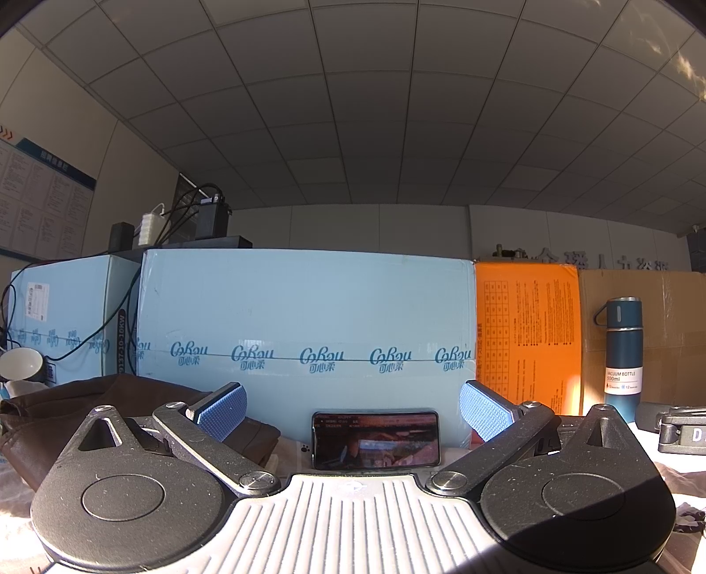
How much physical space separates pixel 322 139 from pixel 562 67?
2.13 m

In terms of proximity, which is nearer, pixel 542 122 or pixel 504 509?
pixel 504 509

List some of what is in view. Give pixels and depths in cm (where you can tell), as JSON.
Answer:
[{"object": "dark brown garment", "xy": [66, 410]}, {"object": "light blue carton", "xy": [305, 318], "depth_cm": 40.3}, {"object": "phone", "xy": [375, 439], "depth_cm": 37.7}]

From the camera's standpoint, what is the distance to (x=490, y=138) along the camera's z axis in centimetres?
252.5

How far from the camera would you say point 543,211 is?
12.856 ft

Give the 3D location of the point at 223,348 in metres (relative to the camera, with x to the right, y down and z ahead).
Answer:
(-0.163, 0.054, 0.385)

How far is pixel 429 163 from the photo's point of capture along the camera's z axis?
3.10 meters

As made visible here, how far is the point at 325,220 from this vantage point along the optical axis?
4209 mm

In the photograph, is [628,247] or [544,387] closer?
[544,387]

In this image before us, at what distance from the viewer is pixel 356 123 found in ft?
8.14

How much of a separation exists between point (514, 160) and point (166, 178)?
3.62 meters

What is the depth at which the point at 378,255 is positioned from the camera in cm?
42.3

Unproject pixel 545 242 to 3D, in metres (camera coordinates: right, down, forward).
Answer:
(2.587, -0.843, 3.878)

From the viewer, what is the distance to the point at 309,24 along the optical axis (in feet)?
4.57

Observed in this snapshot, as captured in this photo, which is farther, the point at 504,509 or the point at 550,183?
the point at 550,183

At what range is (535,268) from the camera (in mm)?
468

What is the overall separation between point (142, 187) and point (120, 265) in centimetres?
290.9

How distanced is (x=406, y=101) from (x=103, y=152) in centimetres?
250.1
